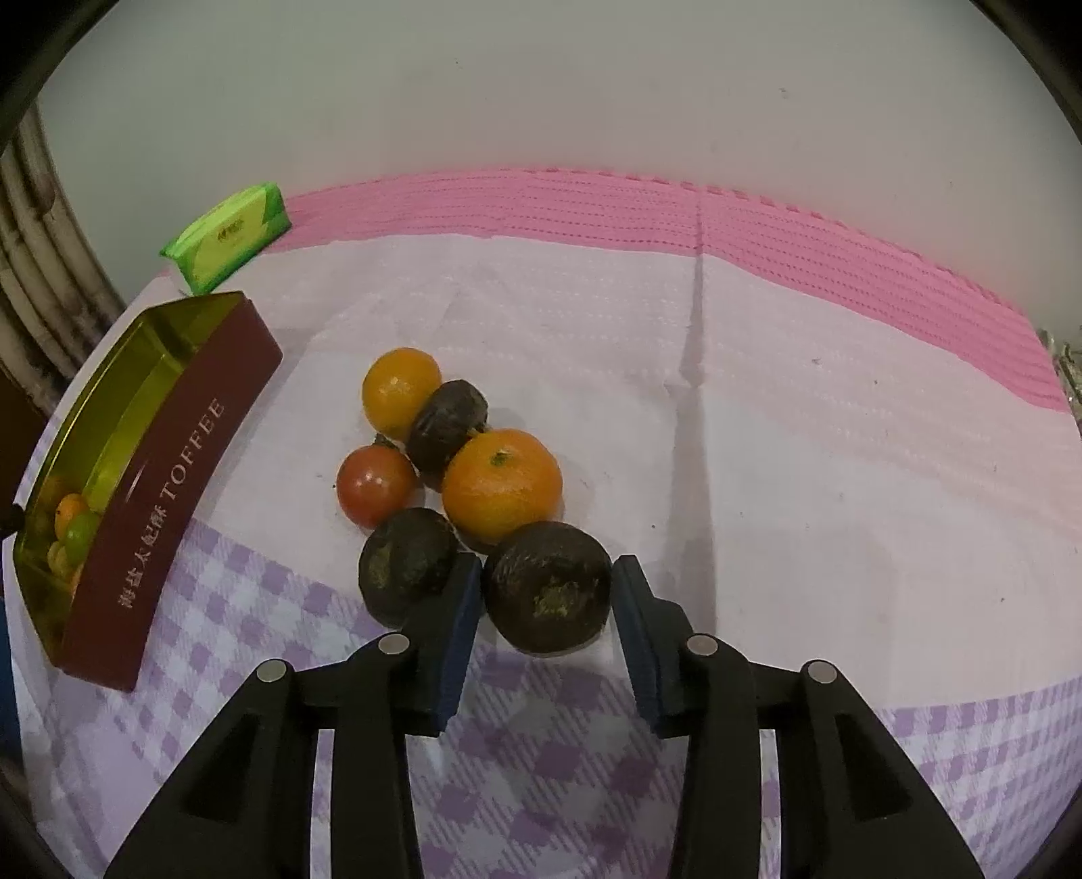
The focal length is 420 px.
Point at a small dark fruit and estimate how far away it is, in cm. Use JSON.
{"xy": [445, 425], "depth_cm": 14.4}
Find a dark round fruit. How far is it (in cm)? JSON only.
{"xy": [550, 585], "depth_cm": 10.9}
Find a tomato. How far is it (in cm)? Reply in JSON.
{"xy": [376, 486], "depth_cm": 13.7}
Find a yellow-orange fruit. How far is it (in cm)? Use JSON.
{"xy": [400, 391], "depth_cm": 15.6}
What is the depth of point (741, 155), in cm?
27.2
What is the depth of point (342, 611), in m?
0.136
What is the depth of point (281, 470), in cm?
17.2
